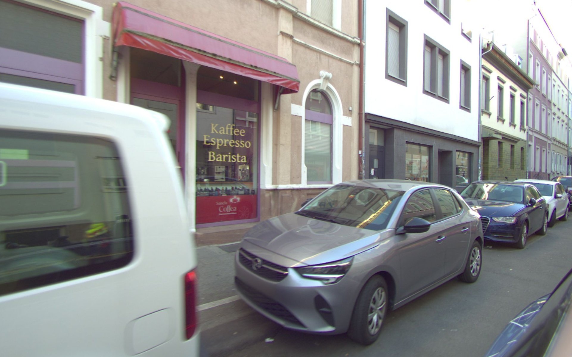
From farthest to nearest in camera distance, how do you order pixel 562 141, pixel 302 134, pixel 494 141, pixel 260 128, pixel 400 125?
pixel 562 141 > pixel 494 141 > pixel 400 125 > pixel 302 134 > pixel 260 128

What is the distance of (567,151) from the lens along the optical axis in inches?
1306

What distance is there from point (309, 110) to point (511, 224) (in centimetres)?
513

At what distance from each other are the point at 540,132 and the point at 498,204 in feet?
80.7

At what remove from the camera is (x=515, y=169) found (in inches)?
770

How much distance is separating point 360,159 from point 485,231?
341 centimetres

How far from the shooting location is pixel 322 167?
8.08 m

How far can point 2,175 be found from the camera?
1.04m

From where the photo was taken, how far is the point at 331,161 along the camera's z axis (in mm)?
8314

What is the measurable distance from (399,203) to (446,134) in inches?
426

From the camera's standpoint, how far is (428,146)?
12.2 metres

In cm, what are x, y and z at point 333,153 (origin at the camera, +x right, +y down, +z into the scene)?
(144, -57, 829)

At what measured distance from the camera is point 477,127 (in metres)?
15.0

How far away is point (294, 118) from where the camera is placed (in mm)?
7107

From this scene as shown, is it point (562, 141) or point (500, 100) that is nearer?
point (500, 100)

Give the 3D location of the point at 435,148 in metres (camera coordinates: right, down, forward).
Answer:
(6.18, -1.05, 11.94)

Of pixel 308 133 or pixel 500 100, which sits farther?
pixel 500 100

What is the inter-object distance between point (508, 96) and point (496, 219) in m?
16.6

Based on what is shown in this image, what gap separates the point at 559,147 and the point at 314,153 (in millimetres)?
35214

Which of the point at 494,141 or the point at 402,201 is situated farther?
the point at 494,141

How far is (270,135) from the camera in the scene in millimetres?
6685

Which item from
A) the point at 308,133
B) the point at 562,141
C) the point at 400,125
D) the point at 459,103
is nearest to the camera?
the point at 308,133

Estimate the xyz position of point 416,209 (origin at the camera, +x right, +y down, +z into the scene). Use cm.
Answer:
(183, 45, 403)
